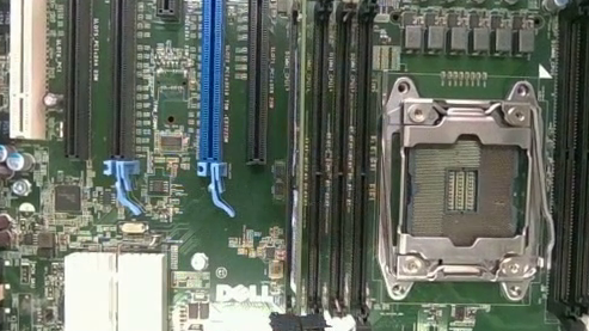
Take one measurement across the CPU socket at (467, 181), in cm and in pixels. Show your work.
True size ≈ 8.3 cm
Edge pixels: (465, 281), (469, 101)
Size in the image = √((469 - 465)² + (281 - 101)²) = 180 px
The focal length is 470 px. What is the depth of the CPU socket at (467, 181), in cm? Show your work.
Depth = focal length · true size / size in the image = 470 · 8.3 / 180 = 21.7 cm
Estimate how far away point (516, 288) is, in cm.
22.1
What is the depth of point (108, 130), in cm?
21.6
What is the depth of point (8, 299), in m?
0.218
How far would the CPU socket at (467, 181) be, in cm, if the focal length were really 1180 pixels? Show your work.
Depth = focal length · true size / size in the image = 1180 · 8.3 / 180 = 54.4 cm
